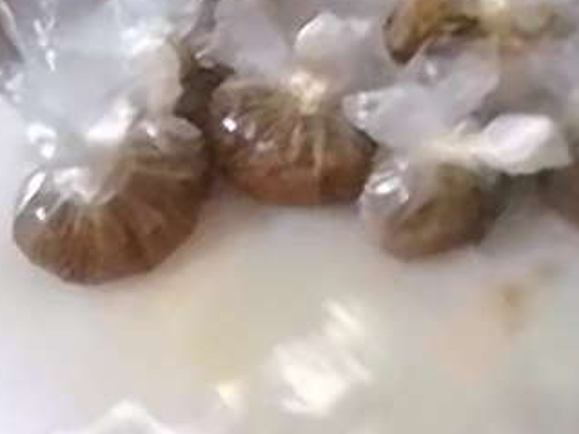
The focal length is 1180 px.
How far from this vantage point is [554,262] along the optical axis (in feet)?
1.68

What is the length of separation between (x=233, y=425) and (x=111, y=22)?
21.2cm

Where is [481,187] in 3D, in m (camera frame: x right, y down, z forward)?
(0.079, -0.012, 0.497)

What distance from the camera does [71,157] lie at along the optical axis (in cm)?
48.9

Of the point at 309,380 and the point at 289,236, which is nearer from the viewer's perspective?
the point at 309,380

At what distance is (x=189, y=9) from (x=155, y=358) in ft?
0.51

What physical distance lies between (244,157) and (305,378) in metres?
0.13

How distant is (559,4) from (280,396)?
0.24m

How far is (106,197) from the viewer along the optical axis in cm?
48.8

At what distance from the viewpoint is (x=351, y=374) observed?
396mm

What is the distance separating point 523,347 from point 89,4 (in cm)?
24.5

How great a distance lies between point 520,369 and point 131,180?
0.570ft

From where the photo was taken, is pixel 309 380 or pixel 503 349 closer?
pixel 309 380

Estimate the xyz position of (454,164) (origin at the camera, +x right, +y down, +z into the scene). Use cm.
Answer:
(6.6, -2.1, 48.5)

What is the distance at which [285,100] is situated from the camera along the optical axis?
20.04 inches

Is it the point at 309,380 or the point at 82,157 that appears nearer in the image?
the point at 309,380

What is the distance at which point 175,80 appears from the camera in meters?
0.49

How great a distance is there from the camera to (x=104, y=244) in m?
0.50

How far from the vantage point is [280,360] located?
414 millimetres

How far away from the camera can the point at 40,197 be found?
1.608 feet

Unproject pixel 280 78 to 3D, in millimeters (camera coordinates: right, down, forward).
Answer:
(-4, -60, 514)
